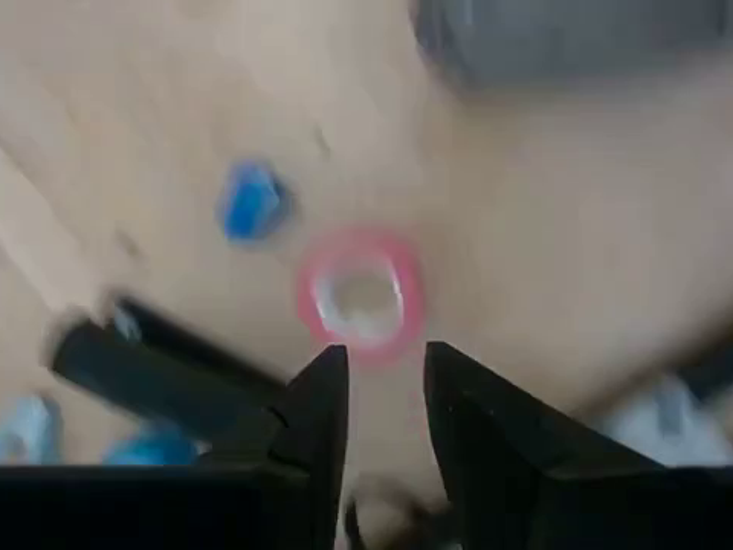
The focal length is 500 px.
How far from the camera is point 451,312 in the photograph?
257mm

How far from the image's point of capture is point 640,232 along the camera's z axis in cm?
23.7

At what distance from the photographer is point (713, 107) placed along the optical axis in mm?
225

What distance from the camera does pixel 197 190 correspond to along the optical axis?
273 millimetres

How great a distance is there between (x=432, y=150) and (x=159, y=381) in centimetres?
17.7

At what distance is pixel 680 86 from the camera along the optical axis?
22.7 centimetres

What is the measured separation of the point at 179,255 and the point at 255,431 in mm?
237

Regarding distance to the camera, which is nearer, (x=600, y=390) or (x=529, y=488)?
(x=529, y=488)

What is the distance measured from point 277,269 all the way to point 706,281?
208 millimetres

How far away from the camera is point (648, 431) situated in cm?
22.7

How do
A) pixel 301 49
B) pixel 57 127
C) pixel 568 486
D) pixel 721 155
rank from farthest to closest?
pixel 57 127 → pixel 301 49 → pixel 721 155 → pixel 568 486

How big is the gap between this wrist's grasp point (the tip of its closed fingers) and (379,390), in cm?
16.4

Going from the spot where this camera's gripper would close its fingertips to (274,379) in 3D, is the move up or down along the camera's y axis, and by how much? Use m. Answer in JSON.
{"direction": "down", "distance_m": 0.040}

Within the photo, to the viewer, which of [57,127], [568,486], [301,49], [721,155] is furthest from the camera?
[57,127]

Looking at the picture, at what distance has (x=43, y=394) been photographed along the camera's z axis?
1.016 feet

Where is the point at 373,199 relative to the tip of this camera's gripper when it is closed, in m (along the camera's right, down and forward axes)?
(-0.001, -0.058, 0.147)

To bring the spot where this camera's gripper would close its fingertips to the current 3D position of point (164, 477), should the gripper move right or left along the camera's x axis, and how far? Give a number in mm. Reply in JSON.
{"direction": "left", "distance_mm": 18}

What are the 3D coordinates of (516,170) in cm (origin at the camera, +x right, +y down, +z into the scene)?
(7.2, -5.0, 24.3)

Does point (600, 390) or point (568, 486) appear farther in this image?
point (600, 390)

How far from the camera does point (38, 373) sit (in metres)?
0.31

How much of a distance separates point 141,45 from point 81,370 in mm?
180

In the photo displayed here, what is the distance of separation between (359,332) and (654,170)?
16.0 cm

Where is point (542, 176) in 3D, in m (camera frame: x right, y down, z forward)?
(0.083, -0.047, 0.241)

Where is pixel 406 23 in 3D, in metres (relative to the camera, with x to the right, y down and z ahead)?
(0.019, -0.123, 0.243)

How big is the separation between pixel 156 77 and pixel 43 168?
94 millimetres

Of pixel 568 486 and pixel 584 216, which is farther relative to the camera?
pixel 584 216

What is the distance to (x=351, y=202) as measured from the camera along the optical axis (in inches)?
10.19
